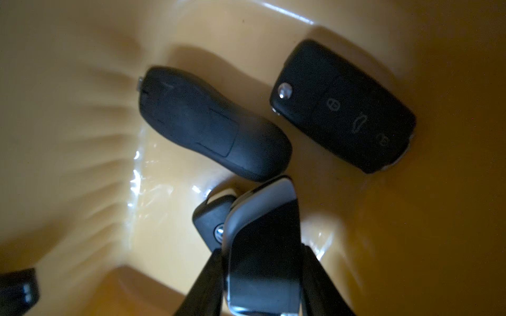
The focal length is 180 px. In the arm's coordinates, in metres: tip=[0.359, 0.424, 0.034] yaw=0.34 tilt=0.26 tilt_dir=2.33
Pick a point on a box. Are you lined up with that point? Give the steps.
Box: at (82, 123)
Going straight down, the gripper lands at: (257, 257)
Error right in the picture ≈ -0.073 m
Error up in the picture ≈ 0.066 m
Picture right, in the arm's axes = (cos(yaw), sin(yaw)) = (cos(0.34), sin(0.34)) = (0.943, 0.333)
Picture up, in the arm's axes = (-sin(yaw), cos(yaw)) = (-0.333, 0.943)
Move = error right × picture right + error up × picture up = -0.073 × (0.943, 0.333) + 0.066 × (-0.333, 0.943) = (-0.091, 0.038) m
Goal = tip + move = (0.359, 0.424) + (-0.091, 0.038) = (0.268, 0.462) m
Distance to move = √((-0.091)² + 0.038²) = 0.099 m
Lined up (within 0.02 m)? 0.099 ≥ 0.02, so no
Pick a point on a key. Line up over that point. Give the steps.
Key: at (264, 219)
Going straight down, the gripper lands at: (257, 257)
Error right in the picture ≈ 0.005 m
Error up in the picture ≈ 0.029 m
Picture right, in the arm's axes = (cos(yaw), sin(yaw)) = (cos(0.34), sin(0.34)) = (0.943, 0.333)
Picture up, in the arm's axes = (-sin(yaw), cos(yaw)) = (-0.333, 0.943)
Move = error right × picture right + error up × picture up = 0.005 × (0.943, 0.333) + 0.029 × (-0.333, 0.943) = (-0.005, 0.029) m
Goal = tip + move = (0.359, 0.424) + (-0.005, 0.029) = (0.354, 0.453) m
Distance to move = √((-0.005)² + 0.029²) = 0.029 m
Lined up before the move (within 0.02 m)? 0.029 ≥ 0.02, so no
